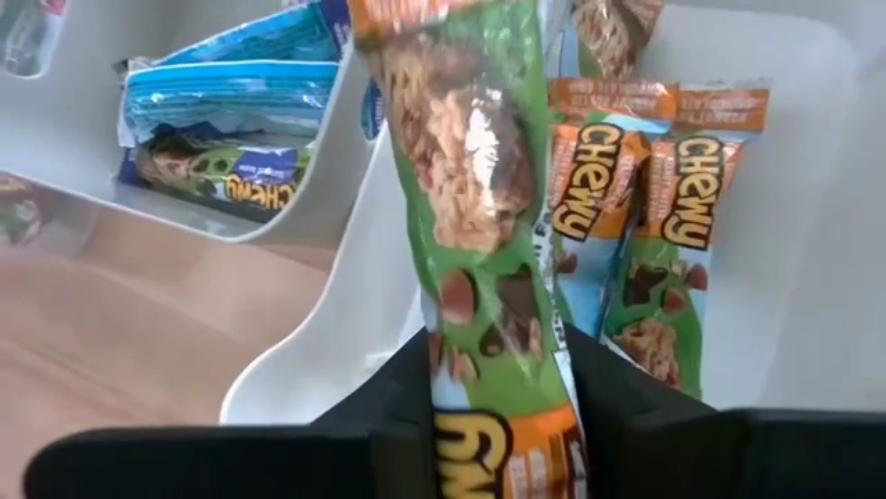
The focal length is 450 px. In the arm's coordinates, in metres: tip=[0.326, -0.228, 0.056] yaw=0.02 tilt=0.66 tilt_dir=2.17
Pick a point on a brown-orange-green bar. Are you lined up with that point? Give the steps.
Brown-orange-green bar: pixel (483, 221)
Where the gripper would land if it went straight down: (545, 329)
Offset right in the picture ≈ 0.014 m (measured in the arm's xy plane; from this camera angle, the point appears left of the landing spot)
Offset up in the picture ≈ 0.014 m
Picture right, in the arm's axes = (cos(yaw), sin(yaw)) = (cos(0.02), sin(0.02)) = (1.000, 0.020)
Picture up, in the arm's axes = (-sin(yaw), cos(yaw)) = (-0.020, 1.000)
Move = offset right × picture right + offset up × picture up = 0.014 × (1.000, 0.020) + 0.014 × (-0.020, 1.000) = (0.014, 0.014) m
Goal = tip + move = (0.326, -0.228) + (0.014, 0.014) = (0.340, -0.214) m
Length of the move = √(0.014² + 0.014²) = 0.01980 m
Lined up (within 0.02 m)? 0.01980 < 0.02, so yes
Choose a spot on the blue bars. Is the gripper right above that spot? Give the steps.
Blue bars: pixel (227, 103)
Where the gripper would land if it went straight down: (545, 329)
Offset right in the picture ≈ -0.127 m
Offset up in the picture ≈ 0.097 m
Picture right, in the arm's axes = (cos(yaw), sin(yaw)) = (cos(0.02), sin(0.02)) = (1.000, 0.020)
Picture up, in the arm's axes = (-sin(yaw), cos(yaw)) = (-0.020, 1.000)
Move = offset right × picture right + offset up × picture up = -0.127 × (1.000, 0.020) + 0.097 × (-0.020, 1.000) = (-0.129, 0.094) m
Goal = tip + move = (0.326, -0.228) + (-0.129, 0.094) = (0.197, -0.134) m
Length of the move = √((-0.129)² + 0.094²) = 0.160 m
Lined up (within 0.02 m)? 0.160 ≥ 0.02, so no
